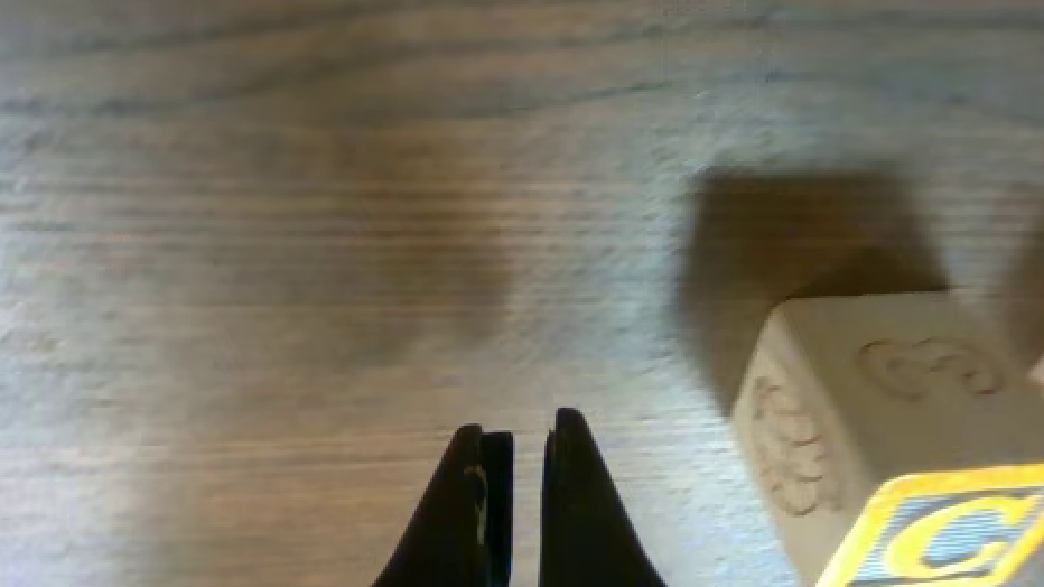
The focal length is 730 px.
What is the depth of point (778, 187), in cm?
9.4
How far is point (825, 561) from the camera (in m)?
0.092
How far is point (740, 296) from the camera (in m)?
0.105
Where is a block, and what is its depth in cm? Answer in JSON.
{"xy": [926, 469], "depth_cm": 8.3}
